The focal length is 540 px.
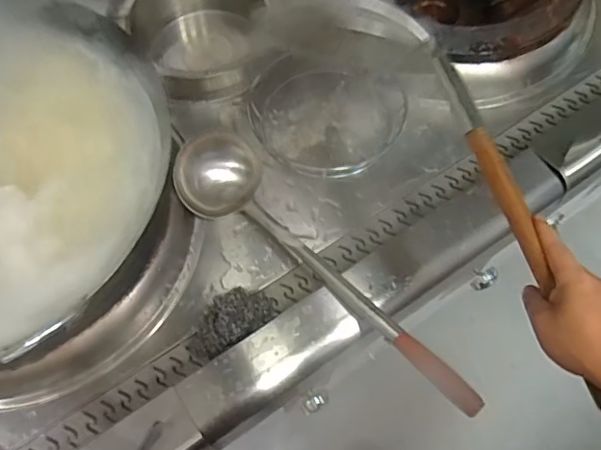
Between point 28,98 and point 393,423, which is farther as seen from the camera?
point 393,423

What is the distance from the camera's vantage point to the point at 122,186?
65.2 cm

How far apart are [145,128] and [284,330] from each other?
0.31 metres

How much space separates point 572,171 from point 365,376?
0.82m

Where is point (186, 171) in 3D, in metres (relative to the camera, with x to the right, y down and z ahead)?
(-0.167, -0.078, 0.782)

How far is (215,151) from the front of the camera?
796 millimetres

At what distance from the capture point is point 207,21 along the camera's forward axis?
3.370ft

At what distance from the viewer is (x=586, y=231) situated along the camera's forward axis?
159.5 centimetres

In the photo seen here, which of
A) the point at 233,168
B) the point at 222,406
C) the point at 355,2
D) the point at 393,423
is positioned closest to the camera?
the point at 355,2

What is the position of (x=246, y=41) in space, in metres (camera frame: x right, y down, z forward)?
(-0.106, -0.356, 1.044)

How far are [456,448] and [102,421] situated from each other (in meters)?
0.98

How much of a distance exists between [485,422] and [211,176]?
1.02m

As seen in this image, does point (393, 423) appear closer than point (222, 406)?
No

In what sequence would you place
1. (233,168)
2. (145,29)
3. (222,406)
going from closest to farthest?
1. (222,406)
2. (233,168)
3. (145,29)

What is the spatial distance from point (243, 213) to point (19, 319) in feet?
1.10

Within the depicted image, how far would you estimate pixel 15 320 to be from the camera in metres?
0.57

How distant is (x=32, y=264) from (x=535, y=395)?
4.185 ft

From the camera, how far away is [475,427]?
1385mm

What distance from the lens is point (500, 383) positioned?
1.43 metres

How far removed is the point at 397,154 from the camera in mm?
848

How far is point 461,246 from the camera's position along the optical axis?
2.428 feet

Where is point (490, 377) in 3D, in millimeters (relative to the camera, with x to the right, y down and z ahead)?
(497, 400, 1435)
